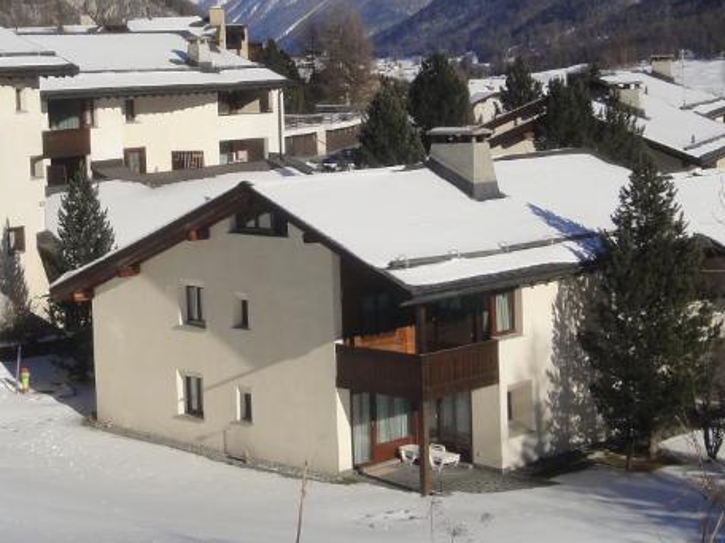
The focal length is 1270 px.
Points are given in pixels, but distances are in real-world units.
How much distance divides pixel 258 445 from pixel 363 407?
8.93ft

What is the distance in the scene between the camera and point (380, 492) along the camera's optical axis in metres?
24.3

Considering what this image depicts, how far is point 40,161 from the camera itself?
43432mm

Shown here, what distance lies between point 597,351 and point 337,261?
215 inches

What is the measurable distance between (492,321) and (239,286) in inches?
222

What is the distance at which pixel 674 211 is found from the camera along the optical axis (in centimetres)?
2569

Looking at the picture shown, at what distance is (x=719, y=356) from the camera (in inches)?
1124

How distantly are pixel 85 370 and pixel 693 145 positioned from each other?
32159 mm

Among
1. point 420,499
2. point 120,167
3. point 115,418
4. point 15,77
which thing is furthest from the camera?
point 120,167

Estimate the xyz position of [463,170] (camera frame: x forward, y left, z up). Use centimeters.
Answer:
(2879, -231, 231)

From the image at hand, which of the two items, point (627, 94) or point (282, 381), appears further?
point (627, 94)

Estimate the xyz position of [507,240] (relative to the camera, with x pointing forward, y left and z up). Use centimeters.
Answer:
(2603, -300, 65)

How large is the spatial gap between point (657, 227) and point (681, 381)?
9.89 feet

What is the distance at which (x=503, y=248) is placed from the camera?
25.4 m

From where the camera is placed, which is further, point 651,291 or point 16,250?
point 16,250

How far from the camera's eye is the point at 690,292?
24.8m

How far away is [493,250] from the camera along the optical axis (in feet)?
82.8

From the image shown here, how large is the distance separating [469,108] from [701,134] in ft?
39.3

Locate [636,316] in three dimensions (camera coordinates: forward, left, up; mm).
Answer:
(24755, -5351, -874)

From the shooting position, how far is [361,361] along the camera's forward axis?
82.6 feet

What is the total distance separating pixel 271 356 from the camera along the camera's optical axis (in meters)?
27.1

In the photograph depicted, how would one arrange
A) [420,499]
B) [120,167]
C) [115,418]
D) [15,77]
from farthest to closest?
[120,167] > [15,77] > [115,418] > [420,499]

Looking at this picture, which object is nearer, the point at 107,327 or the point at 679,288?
the point at 679,288
